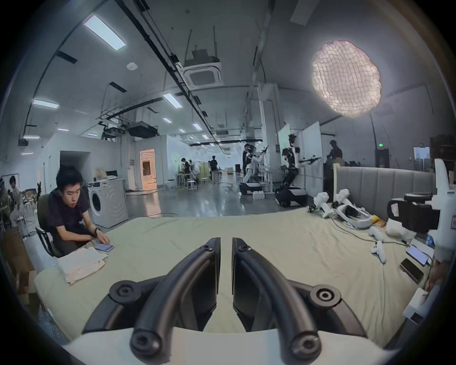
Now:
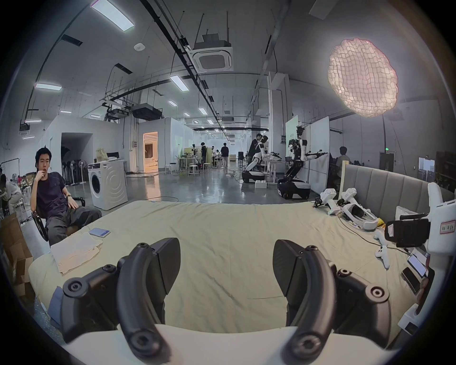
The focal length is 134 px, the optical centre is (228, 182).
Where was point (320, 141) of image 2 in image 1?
[313, 146]
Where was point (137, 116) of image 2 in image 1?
[134, 134]
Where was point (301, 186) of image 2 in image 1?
[298, 193]
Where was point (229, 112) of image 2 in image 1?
[223, 126]
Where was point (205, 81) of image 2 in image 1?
[197, 97]
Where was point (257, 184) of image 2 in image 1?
[255, 195]
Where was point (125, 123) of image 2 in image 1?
[122, 142]
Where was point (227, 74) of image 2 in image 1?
[218, 89]
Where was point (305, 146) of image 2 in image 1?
[298, 154]
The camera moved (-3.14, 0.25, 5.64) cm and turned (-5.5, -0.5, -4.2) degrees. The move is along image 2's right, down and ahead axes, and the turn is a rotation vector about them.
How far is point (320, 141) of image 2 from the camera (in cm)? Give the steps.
In image 1: (313, 146)
Lens distortion: too large to triangulate
Depth by eye ≈ 251.4 cm
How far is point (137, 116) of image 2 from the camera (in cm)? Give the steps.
In image 1: (134, 134)
Lens distortion: too large to triangulate
Depth by eye ≈ 534.9 cm
